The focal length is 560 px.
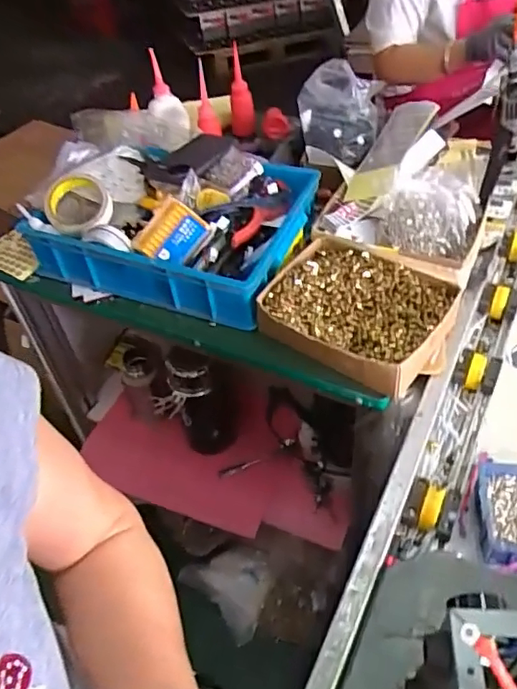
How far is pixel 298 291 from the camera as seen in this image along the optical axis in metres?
0.721

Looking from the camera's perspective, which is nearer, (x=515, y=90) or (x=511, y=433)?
(x=511, y=433)

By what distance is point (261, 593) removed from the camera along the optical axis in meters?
1.213

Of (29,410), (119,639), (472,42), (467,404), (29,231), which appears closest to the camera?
(29,410)

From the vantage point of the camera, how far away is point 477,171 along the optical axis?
0.859 metres

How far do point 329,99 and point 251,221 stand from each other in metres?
0.334

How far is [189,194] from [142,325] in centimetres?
21.6

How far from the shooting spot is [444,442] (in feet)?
2.167

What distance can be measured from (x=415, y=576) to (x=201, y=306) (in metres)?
0.422

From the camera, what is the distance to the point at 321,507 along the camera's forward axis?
3.251ft

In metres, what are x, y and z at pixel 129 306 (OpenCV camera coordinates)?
(-0.180, -0.054, 0.790)

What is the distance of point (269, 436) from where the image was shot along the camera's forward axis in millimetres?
1020

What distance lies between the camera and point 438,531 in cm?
56.7

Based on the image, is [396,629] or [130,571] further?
[396,629]

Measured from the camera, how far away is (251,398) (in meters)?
1.011

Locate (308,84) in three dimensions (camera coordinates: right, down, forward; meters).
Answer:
(0.086, -0.441, 0.942)

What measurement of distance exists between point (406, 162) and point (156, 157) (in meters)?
0.405

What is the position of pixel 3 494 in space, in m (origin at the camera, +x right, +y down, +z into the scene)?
(-0.129, 0.076, 0.288)

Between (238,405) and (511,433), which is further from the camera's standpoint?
(238,405)

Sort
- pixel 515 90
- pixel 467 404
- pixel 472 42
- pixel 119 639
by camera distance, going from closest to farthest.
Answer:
pixel 119 639, pixel 467 404, pixel 515 90, pixel 472 42

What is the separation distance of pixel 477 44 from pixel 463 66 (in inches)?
2.43

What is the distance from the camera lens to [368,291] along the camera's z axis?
2.382 ft

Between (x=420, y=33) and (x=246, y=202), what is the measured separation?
77.1 centimetres
